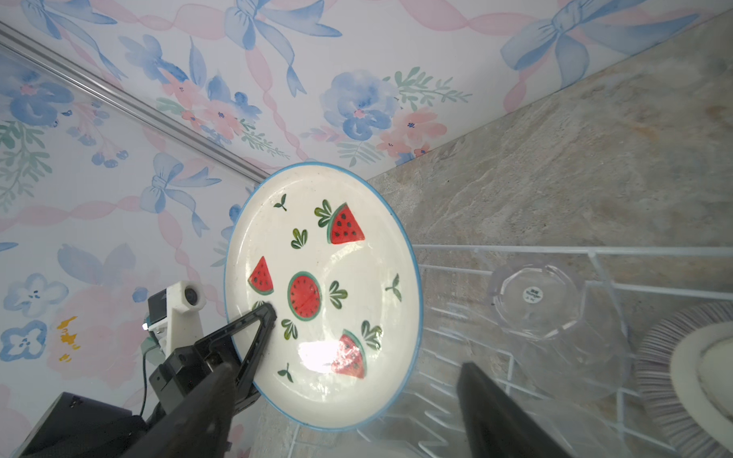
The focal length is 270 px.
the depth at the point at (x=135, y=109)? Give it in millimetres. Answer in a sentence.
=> The camera is 581mm from the point at (x=135, y=109).
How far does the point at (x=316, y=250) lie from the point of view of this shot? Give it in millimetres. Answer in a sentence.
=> I'd estimate 231mm.
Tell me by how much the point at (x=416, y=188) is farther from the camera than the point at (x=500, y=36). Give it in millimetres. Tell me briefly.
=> Roughly 168mm.
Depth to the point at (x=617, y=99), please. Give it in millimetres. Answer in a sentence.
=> It's 331mm away.
